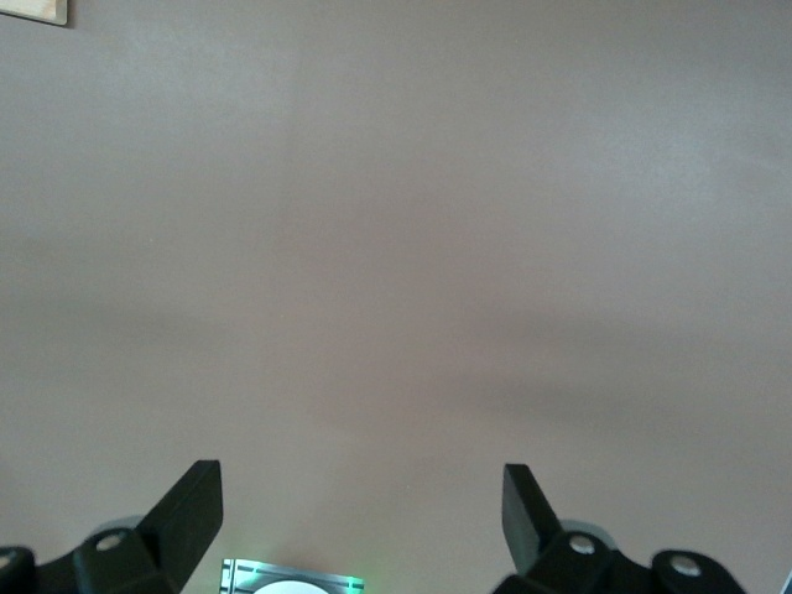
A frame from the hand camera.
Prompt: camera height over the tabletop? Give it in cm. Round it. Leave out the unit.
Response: 54

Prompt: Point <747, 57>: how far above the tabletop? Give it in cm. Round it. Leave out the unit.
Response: 0

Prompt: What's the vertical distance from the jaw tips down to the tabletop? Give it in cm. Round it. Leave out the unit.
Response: 40

